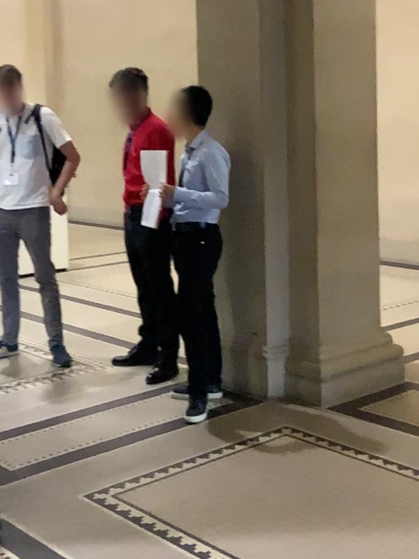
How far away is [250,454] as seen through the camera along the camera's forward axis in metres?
4.41

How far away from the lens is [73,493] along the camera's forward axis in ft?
13.0

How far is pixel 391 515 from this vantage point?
3.74 metres

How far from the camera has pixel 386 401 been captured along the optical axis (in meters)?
5.06
